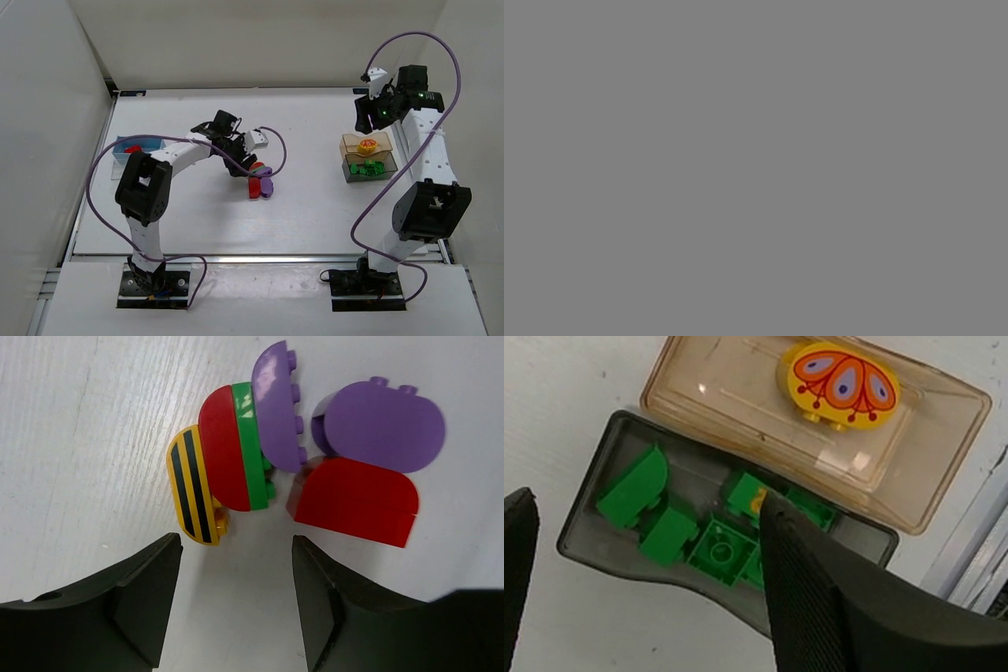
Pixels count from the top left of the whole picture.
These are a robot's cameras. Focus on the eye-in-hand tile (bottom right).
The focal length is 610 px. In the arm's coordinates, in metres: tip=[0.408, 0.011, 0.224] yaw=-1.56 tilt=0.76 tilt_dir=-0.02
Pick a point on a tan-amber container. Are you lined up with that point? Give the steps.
Tan-amber container: pixel (711, 366)
Spot straight below the gripper: (650, 432)
Gap right in the picture ~ 0.035 m
Gap up in the picture ~ 0.032 m
Picture right, in the arm's axes = (cos(yaw), sin(yaw)) = (cos(-1.56), sin(-1.56)) = (0.011, -1.000)
Picture up, in the arm's axes = (-sin(yaw), cos(yaw)) = (1.000, 0.011)
Move = gap right * picture right + gap up * picture up = 0.035 * (0.011, -1.000) + 0.032 * (1.000, 0.011) = (0.032, -0.035) m
Goal = tip + move = (0.408, 0.011) + (0.032, -0.035) = (0.440, -0.024) m
Length of the move = sqrt(0.032**2 + (-0.035)**2) = 0.047 m
Lined up (within 0.02 m)? 0.047 >= 0.02, so no
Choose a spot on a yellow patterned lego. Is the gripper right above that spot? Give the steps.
Yellow patterned lego: pixel (839, 385)
Spot straight below the gripper: (650, 432)
Gap right in the picture ~ 0.101 m
Gap up in the picture ~ 0.022 m
Picture right, in the arm's axes = (cos(yaw), sin(yaw)) = (cos(-1.56), sin(-1.56)) = (0.011, -1.000)
Picture up, in the arm's axes = (-sin(yaw), cos(yaw)) = (1.000, 0.011)
Move = gap right * picture right + gap up * picture up = 0.101 * (0.011, -1.000) + 0.022 * (1.000, 0.011) = (0.023, -0.101) m
Goal = tip + move = (0.408, 0.011) + (0.023, -0.101) = (0.431, -0.090) m
Length of the move = sqrt(0.023**2 + (-0.101)**2) = 0.104 m
Lined up (within 0.02 m)? 0.104 >= 0.02, so no
